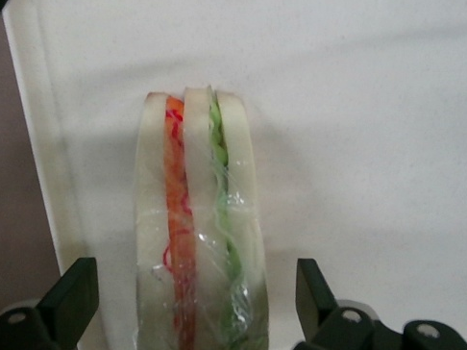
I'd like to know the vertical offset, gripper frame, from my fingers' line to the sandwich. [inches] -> 1.0 up
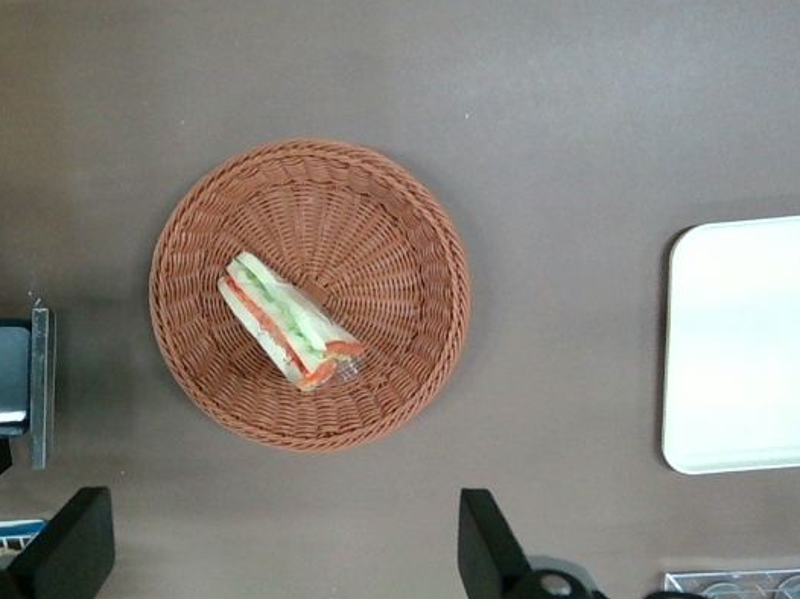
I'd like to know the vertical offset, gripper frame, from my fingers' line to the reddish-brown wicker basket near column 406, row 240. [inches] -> 1.9 up
